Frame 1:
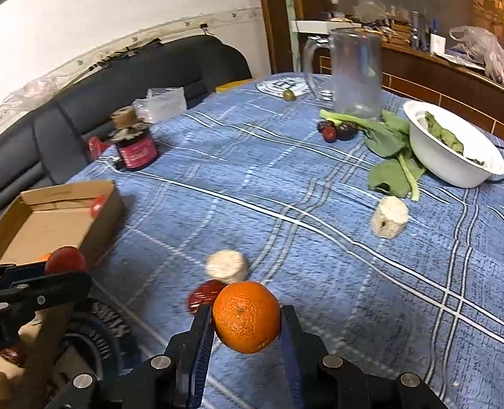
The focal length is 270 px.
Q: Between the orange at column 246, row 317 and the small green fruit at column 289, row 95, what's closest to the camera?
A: the orange
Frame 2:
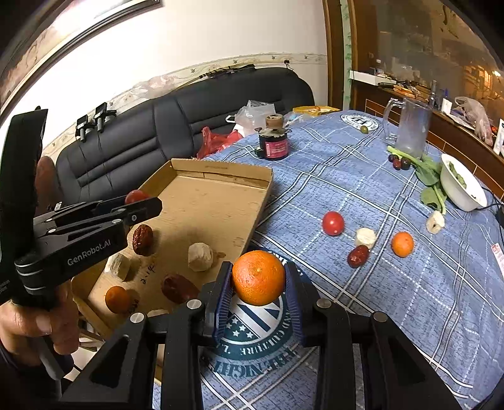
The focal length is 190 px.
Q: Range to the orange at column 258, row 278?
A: about 10.1cm
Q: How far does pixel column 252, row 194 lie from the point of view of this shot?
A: about 30.1cm
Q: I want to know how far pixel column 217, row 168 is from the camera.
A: about 31.9cm
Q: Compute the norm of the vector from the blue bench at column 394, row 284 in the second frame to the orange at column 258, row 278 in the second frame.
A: about 18.5cm
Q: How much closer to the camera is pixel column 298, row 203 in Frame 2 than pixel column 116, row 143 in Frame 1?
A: 4.4cm
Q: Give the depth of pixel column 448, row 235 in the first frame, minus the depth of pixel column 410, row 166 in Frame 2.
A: -12.8cm
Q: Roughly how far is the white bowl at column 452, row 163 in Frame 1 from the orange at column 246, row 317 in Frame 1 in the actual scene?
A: about 26.6cm
